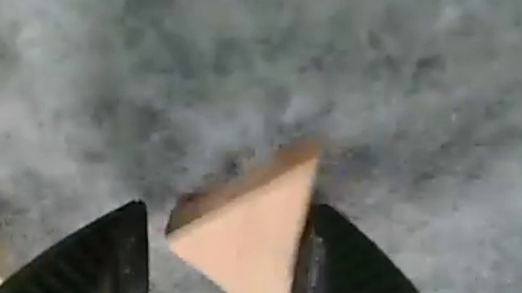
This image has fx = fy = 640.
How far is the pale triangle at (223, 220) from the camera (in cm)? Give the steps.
Actual span ~ 2.4 cm
Edges: (173, 210), (300, 236)
Span in pixels = sqrt((300 - 173)**2 + (236 - 210)**2) = 130 px
Depth = focal length * actual span / span in pixels = 640 * 2.4 / 130 = 11.8 cm
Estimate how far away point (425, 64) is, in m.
0.10
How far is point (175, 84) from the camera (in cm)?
10.6
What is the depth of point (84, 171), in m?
0.12
